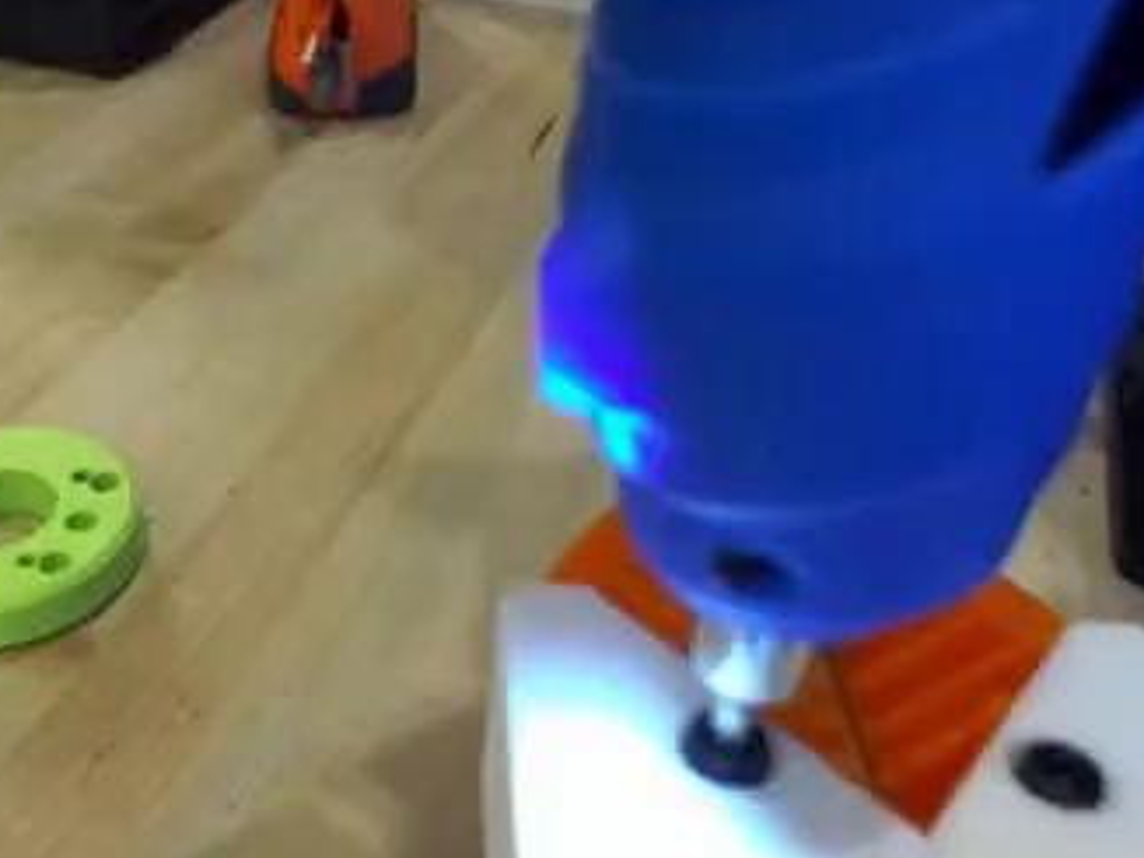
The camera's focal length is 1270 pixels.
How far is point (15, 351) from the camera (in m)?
0.506
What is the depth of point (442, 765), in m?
0.352
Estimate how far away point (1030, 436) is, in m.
0.093
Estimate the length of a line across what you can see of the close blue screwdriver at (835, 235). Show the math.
True size ~ 4.0 cm
Edge pixels: (564, 193), (1134, 283)
Size in the image = sqrt((1134 - 564)**2 + (283 - 193)**2) = 577 px
